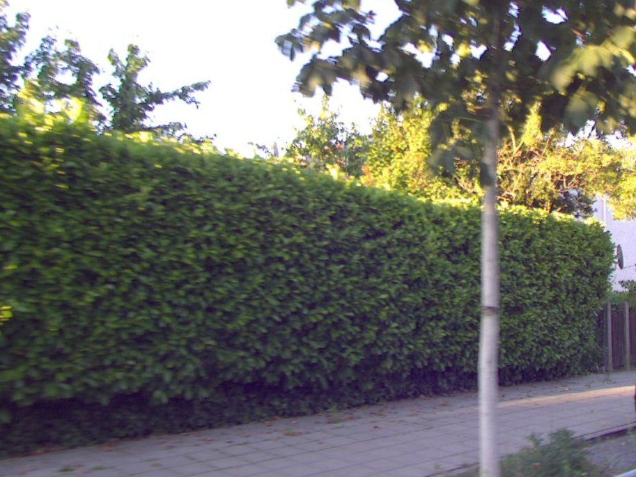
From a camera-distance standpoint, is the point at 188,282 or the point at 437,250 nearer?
the point at 188,282

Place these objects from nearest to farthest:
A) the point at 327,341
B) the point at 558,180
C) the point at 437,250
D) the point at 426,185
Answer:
1. the point at 327,341
2. the point at 437,250
3. the point at 426,185
4. the point at 558,180

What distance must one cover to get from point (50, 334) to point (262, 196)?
2.32m

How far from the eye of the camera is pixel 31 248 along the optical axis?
546 centimetres

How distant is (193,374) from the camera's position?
6449mm

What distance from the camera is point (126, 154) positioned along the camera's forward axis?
6051 mm

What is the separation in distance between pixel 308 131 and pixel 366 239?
371 inches

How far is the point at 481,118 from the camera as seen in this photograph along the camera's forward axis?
12.4 feet

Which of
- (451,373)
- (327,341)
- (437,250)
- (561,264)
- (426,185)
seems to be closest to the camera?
(327,341)

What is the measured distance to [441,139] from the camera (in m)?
4.14

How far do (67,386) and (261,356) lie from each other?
1.96 meters

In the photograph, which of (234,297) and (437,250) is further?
(437,250)

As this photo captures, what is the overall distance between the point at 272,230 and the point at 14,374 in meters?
2.66

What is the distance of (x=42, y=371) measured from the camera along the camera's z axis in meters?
5.60

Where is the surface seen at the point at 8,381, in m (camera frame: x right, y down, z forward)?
(-2.37, 1.06, 5.41)

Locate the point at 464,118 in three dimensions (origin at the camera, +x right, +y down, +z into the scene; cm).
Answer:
(86, -67, 402)

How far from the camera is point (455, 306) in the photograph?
8.65m

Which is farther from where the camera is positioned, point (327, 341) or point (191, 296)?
point (327, 341)

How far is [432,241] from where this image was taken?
826 centimetres

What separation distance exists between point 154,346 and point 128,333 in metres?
0.26

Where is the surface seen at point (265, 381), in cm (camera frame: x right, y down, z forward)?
(-55, 146, 731)

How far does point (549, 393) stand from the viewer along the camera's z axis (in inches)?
357

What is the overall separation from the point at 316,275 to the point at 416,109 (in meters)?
3.31
